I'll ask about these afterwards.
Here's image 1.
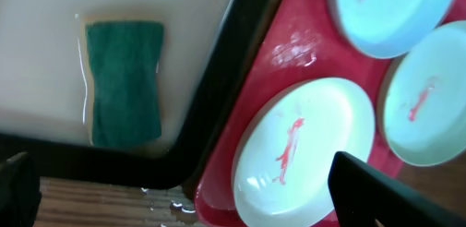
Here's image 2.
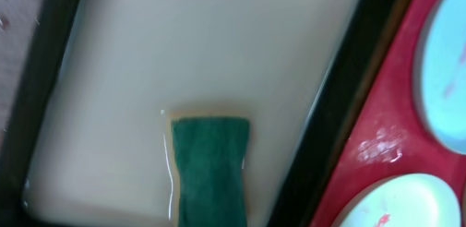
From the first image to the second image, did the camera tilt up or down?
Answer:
Up.
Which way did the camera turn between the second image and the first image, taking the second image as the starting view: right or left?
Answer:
Right.
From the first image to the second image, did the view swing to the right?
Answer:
No.
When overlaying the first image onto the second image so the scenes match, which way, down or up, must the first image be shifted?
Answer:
Down.
